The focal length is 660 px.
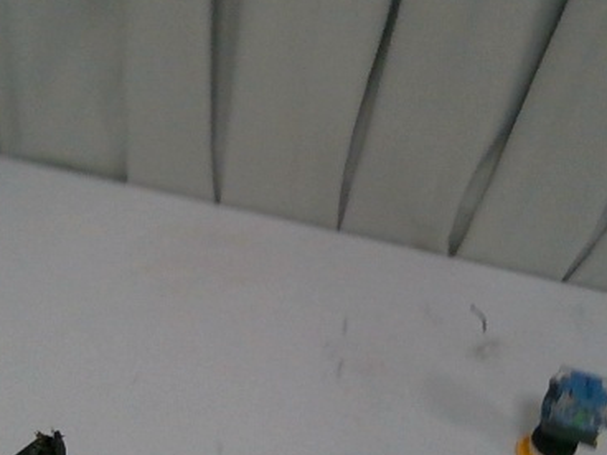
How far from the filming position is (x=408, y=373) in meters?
0.51

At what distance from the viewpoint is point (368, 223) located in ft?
2.11

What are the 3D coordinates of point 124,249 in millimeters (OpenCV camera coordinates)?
(-161, 20, 584)

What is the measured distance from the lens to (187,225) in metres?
0.63

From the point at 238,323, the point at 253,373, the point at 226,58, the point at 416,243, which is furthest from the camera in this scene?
the point at 416,243

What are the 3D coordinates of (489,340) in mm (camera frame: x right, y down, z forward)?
(156, 96, 556)

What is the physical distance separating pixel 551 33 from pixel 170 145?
0.34 metres

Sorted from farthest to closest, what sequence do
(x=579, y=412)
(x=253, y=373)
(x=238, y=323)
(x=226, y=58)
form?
1. (x=226, y=58)
2. (x=238, y=323)
3. (x=253, y=373)
4. (x=579, y=412)

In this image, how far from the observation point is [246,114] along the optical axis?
1.945 feet

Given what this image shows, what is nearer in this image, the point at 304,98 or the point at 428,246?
the point at 304,98

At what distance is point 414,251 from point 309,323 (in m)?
0.17

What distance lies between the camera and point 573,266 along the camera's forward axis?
25.10 inches

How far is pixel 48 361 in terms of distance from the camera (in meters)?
0.46

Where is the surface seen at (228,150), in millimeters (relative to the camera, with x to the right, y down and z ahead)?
(-70, -70, 623)

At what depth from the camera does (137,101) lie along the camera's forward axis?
23.56 inches

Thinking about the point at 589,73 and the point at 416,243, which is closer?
the point at 589,73

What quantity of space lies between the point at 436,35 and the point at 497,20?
0.143 ft

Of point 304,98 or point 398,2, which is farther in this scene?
point 304,98

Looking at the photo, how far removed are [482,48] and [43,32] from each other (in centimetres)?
36.6

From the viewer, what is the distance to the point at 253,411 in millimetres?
450

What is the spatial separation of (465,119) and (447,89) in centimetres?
3.1

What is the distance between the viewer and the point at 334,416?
1.501 feet

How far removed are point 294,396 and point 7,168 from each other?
40.2 centimetres
